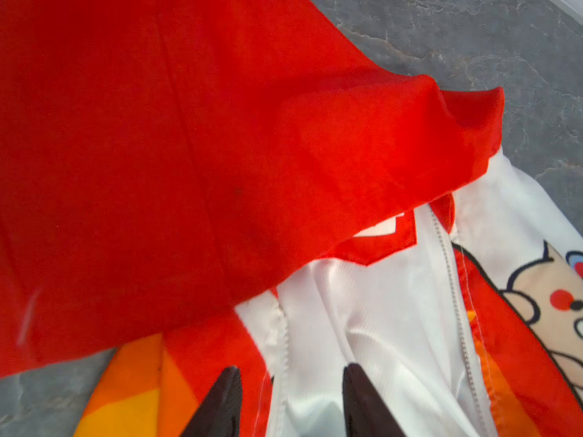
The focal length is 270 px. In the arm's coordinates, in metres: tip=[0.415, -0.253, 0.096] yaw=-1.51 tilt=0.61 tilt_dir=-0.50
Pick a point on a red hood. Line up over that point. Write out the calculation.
Red hood: pixel (150, 163)
Spot straight below the gripper: (251, 338)
Gap right in the picture ≈ -0.051 m
Gap up in the picture ≈ 0.088 m
Picture right, in the arm's axes = (cos(yaw), sin(yaw)) = (cos(-1.51), sin(-1.51)) = (0.061, -0.998)
Picture up, in the arm's axes = (-sin(yaw), cos(yaw)) = (0.998, 0.061)
Move = gap right × picture right + gap up × picture up = -0.051 × (0.061, -0.998) + 0.088 × (0.998, 0.061) = (0.085, 0.056) m
New position = tip + move = (0.415, -0.253) + (0.085, 0.056) = (0.500, -0.197) m
Length of the move = √(0.085² + 0.056²) = 0.102 m
Lined up already (within 0.02 m)? 0.102 ≥ 0.02, so no
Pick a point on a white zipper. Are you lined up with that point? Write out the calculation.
White zipper: pixel (454, 285)
Spot straight below the gripper: (251, 338)
Gap right in the picture ≈ 0.150 m
Gap up in the picture ≈ 0.019 m
Picture right, in the arm's axes = (cos(yaw), sin(yaw)) = (cos(-1.51), sin(-1.51)) = (0.061, -0.998)
Picture up, in the arm's axes = (-sin(yaw), cos(yaw)) = (0.998, 0.061)
Move = gap right × picture right + gap up × picture up = 0.150 × (0.061, -0.998) + 0.019 × (0.998, 0.061) = (0.028, -0.149) m
New position = tip + move = (0.415, -0.253) + (0.028, -0.149) = (0.443, -0.402) m
Length of the move = √(0.028² + (-0.149)²) = 0.152 m
Lined up (within 0.02 m)? 0.152 ≥ 0.02, so no
